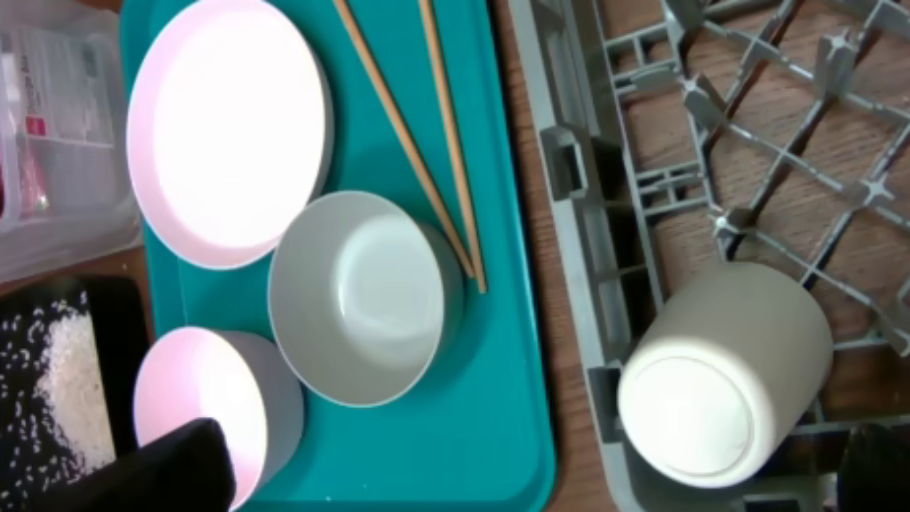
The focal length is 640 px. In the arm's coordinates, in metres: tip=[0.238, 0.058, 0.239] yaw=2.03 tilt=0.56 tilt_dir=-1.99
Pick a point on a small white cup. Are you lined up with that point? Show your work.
Small white cup: pixel (725, 392)
Spot straight below the gripper: (684, 316)
Error right in the picture ≈ 0.017 m
Error up in the picture ≈ -0.023 m
Picture right, in the arm's axes = (cos(yaw), sin(yaw)) = (cos(2.03), sin(2.03)) = (-0.443, 0.896)
Picture up, in the arm's axes = (-sin(yaw), cos(yaw)) = (-0.896, -0.443)
Move = error right × picture right + error up × picture up = 0.017 × (-0.443, 0.896) + (-0.023) × (-0.896, -0.443) = (0.013, 0.025) m
Goal = tip + move = (0.238, 0.058) + (0.013, 0.025) = (0.251, 0.083) m
Distance to move = √(0.013² + 0.025²) = 0.028 m
Lined up (within 0.02 m)? 0.028 ≥ 0.02, so no
